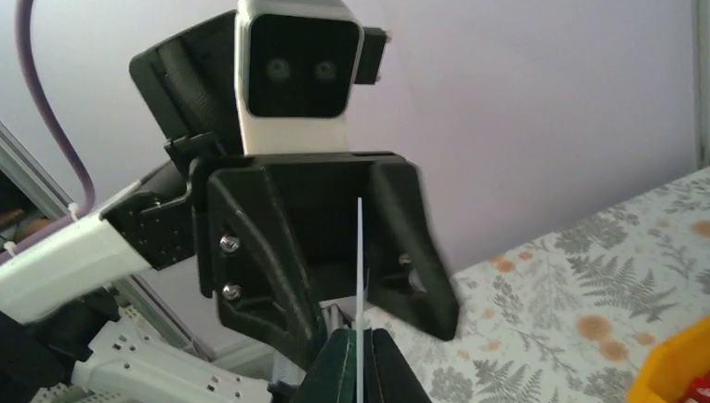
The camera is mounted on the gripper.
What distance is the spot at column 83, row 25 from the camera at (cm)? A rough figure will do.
It's roughly 53 cm from the lens.
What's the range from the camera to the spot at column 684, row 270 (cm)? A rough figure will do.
53 cm or so.
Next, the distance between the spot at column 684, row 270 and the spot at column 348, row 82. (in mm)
Around 597 mm.
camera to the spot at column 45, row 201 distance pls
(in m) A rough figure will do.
The spot at column 45, row 201 sits about 0.61 m away.
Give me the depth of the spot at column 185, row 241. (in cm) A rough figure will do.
I'd estimate 26 cm.
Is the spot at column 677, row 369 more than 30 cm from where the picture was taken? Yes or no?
yes
